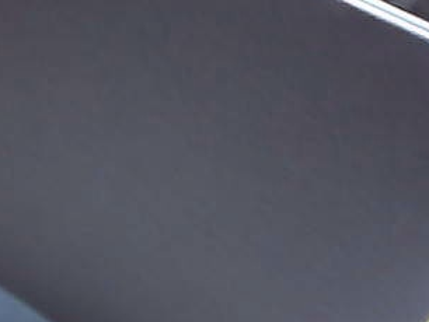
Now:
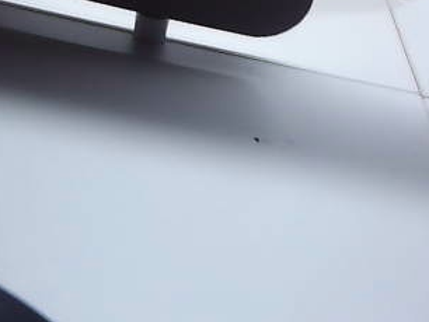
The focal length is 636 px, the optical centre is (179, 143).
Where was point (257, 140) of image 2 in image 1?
out of view
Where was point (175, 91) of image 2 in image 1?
out of view
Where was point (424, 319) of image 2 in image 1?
out of view
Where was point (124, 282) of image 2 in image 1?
out of view
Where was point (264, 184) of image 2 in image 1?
out of view
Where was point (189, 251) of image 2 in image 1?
out of view
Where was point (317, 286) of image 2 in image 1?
out of view
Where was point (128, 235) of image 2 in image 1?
out of view
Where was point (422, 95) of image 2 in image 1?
out of view
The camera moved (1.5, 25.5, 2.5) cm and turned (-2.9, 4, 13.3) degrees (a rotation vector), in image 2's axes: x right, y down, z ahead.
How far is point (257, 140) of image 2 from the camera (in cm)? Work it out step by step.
Same point in image 1: out of view, so can't triangulate
Depth ≈ 38.5 cm
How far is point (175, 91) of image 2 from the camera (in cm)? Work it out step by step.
Same point in image 1: out of view, so can't triangulate
Depth ≈ 41.3 cm
